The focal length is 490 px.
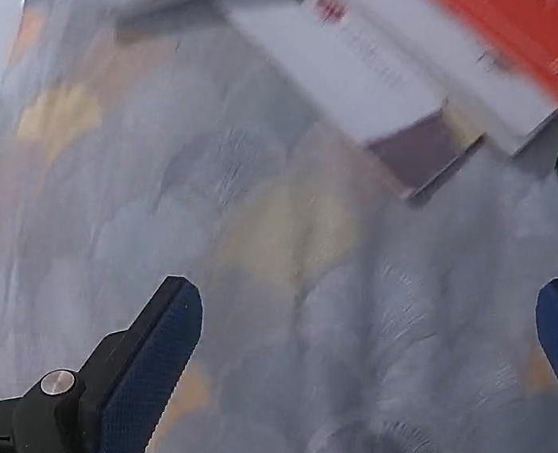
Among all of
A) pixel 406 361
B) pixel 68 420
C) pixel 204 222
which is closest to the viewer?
pixel 68 420

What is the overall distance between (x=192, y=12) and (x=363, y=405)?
8.52 inches

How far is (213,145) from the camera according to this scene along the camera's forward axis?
22.6 cm

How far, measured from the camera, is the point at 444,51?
218mm

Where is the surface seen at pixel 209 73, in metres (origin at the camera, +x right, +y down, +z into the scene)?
(-0.037, -0.076, 0.238)

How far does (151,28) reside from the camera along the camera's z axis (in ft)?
0.830

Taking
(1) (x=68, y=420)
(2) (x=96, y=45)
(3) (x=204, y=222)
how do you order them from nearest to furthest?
(1) (x=68, y=420), (3) (x=204, y=222), (2) (x=96, y=45)

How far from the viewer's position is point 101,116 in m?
0.242

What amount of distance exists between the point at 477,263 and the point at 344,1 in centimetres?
15.0

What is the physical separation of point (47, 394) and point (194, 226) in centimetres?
14.2

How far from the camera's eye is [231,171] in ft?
0.724

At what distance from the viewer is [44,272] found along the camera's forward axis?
224 millimetres

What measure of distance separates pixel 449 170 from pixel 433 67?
0.176 feet

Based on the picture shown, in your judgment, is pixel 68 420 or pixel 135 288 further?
pixel 135 288

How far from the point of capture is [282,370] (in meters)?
0.194

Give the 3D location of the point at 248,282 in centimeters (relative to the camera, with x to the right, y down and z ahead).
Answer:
(-1.3, 2.4, 20.6)

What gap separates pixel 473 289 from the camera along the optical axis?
0.620ft

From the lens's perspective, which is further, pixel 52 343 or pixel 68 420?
pixel 52 343

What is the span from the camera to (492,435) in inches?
6.74

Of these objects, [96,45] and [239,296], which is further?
[96,45]

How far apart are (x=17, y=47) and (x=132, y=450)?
0.283 m

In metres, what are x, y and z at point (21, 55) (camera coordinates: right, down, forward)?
(-0.170, -0.100, 0.269)

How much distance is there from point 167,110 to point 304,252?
10.0 centimetres
